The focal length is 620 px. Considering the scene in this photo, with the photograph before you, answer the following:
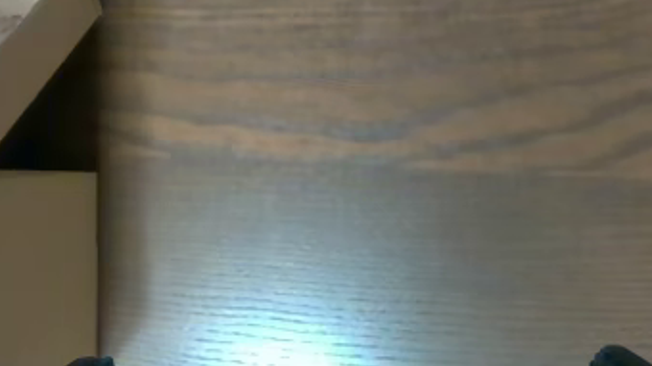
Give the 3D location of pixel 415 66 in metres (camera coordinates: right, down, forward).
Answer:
(0.049, -0.064, 0.340)

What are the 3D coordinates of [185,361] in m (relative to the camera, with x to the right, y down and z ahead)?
(-0.085, 0.108, 0.381)

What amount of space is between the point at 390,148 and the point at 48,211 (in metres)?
0.192

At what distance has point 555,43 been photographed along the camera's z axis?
1.058ft

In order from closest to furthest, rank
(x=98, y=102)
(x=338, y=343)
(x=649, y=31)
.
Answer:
(x=649, y=31)
(x=338, y=343)
(x=98, y=102)

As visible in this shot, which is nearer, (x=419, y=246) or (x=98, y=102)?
(x=419, y=246)

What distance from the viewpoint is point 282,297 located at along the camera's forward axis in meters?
0.365

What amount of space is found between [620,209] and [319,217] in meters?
0.162

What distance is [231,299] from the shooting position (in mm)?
372

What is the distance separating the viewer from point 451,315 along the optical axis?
34.2cm

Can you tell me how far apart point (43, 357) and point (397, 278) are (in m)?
0.191

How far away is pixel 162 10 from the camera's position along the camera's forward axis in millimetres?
374

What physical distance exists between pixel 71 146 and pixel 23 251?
3.42 inches

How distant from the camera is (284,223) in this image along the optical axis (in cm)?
36.2

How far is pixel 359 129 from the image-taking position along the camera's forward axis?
34.9 cm

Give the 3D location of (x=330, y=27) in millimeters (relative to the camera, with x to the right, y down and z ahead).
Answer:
(3, -88, 350)

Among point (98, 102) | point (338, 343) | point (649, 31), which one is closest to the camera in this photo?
point (649, 31)

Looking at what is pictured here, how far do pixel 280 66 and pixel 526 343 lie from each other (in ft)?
0.676

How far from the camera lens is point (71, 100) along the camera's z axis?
15.38 inches

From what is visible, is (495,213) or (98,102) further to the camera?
(98,102)

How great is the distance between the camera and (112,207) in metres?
0.388

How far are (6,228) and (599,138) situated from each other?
1.007ft

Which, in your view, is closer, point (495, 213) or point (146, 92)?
point (495, 213)
